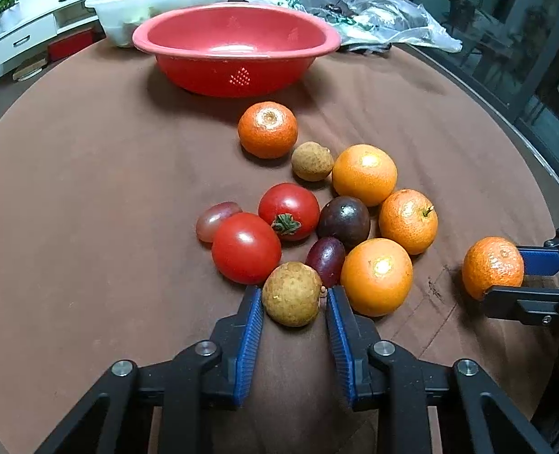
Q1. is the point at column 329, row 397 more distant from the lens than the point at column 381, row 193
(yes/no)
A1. No

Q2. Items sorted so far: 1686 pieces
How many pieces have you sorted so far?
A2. I have sorted 1686 pieces so far.

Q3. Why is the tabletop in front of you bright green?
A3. The tabletop isn't bright green; it's brown.

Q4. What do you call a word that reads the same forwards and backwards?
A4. A palindrome.

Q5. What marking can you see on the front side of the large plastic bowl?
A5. It has a cluster of small holes arranged in a diamond-like pattern.

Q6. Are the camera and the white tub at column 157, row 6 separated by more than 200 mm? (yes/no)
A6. Yes

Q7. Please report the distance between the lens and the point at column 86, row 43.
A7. Looking through the camera, the point at column 86, row 43 is about 1374 mm away.

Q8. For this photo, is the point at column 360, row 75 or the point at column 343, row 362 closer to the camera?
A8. Out of the point at column 360, row 75 and the point at column 343, row 362, closest to the camera is the point at column 343, row 362.

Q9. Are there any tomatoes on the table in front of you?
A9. Yes, there are.

